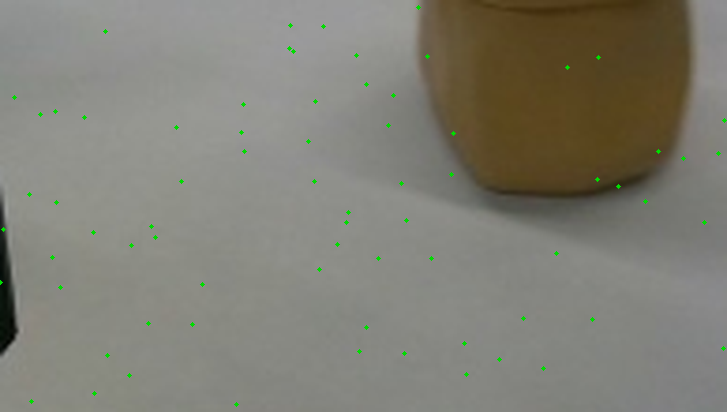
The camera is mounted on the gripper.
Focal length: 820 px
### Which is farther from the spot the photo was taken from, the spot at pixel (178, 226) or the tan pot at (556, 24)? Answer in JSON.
{"value": "spot at pixel (178, 226)"}

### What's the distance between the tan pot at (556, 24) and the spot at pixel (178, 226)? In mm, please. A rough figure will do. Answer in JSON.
{"value_mm": 117}

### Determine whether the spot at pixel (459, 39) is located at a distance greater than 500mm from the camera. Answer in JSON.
{"value": false}

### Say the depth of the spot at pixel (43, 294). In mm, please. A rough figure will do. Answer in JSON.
{"value_mm": 217}

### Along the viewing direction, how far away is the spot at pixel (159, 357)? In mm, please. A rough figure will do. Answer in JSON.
{"value_mm": 200}

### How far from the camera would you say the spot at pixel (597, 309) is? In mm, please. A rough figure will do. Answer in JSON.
{"value_mm": 201}

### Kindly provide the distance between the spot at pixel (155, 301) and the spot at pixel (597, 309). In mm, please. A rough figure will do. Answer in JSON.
{"value_mm": 110}

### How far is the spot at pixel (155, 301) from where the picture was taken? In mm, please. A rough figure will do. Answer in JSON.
{"value_mm": 213}

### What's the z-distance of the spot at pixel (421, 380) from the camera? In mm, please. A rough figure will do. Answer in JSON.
{"value_mm": 190}

